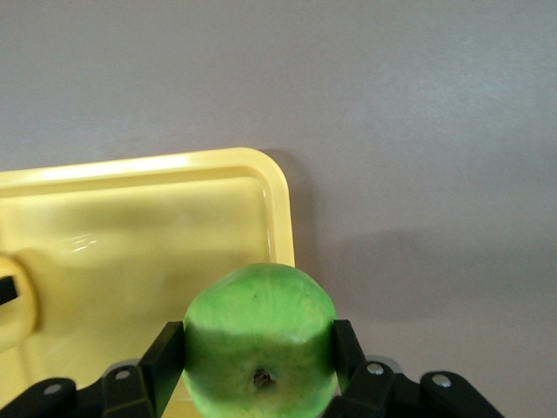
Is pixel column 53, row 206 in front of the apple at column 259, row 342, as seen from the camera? No.
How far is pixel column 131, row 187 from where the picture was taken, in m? Depth: 0.30 metres.
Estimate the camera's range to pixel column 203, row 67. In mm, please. It's about 280 millimetres away.
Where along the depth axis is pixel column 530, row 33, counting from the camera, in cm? Maybe 24 centimetres.
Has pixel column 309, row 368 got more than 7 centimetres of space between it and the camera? Yes.
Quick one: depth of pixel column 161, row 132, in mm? Looks like 295 millimetres.
